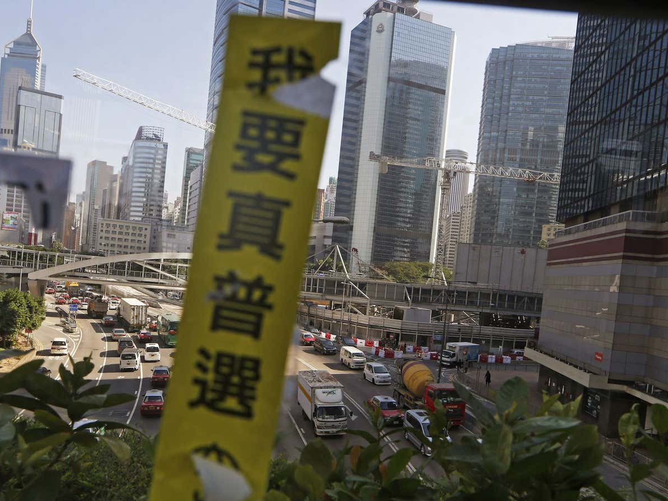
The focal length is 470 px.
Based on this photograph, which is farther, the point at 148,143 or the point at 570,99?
the point at 570,99

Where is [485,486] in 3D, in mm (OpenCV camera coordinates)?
(388, 614, 1246)

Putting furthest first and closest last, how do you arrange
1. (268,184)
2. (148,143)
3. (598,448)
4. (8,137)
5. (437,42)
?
(437,42)
(148,143)
(8,137)
(598,448)
(268,184)

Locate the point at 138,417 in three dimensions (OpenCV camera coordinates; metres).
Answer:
(-3.22, 2.74, 7.39)

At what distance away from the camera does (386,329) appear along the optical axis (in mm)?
22299

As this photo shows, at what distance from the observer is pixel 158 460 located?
2.27 ft

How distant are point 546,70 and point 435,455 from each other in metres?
61.1

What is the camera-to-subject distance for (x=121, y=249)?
213 inches

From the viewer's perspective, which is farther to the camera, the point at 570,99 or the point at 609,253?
the point at 570,99

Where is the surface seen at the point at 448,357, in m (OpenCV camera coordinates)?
(4.59, 4.31, 19.27)

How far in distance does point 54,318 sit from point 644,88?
74.0ft

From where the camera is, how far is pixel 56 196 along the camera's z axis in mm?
1556

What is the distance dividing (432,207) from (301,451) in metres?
41.5

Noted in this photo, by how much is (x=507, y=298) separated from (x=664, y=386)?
15.1m

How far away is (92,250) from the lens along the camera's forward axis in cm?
599

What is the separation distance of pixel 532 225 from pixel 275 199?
187ft

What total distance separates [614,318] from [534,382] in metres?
7.75

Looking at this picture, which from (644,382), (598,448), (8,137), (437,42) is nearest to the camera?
(598,448)

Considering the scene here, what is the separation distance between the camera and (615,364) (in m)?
12.1

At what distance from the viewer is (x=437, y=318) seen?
82.1 feet

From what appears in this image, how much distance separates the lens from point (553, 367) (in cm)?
1502

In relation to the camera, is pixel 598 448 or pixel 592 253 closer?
pixel 598 448

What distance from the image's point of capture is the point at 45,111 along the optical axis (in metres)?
2.44
